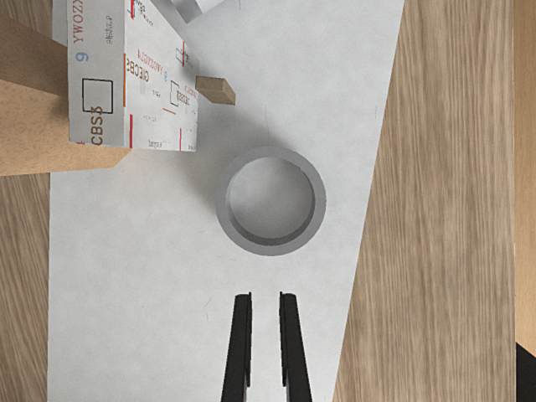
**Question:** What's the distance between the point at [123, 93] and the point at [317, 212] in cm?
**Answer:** 16.7

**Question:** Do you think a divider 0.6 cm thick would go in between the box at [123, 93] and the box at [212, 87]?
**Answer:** Yep

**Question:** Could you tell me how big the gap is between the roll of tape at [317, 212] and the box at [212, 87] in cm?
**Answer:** 4.2

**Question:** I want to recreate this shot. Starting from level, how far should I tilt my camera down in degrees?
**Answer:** 81

